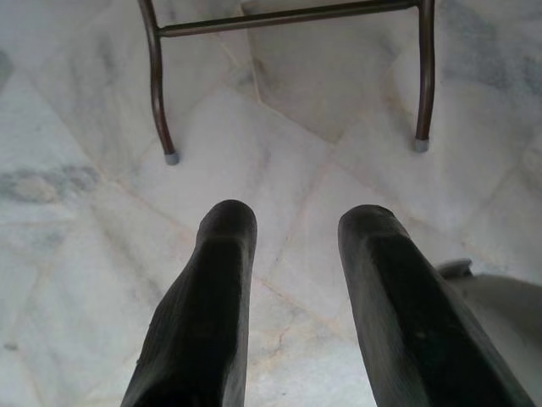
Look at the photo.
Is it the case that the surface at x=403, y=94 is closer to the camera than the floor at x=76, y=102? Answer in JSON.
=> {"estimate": true}
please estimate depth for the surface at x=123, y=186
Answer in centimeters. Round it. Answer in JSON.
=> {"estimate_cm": 69}
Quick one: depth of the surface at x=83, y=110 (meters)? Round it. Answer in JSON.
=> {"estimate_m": 0.72}
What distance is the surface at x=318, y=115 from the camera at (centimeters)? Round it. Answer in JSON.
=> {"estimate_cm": 64}
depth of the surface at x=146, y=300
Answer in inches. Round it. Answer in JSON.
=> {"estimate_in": 26}
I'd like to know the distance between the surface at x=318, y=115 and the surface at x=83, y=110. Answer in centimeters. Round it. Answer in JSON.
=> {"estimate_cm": 48}
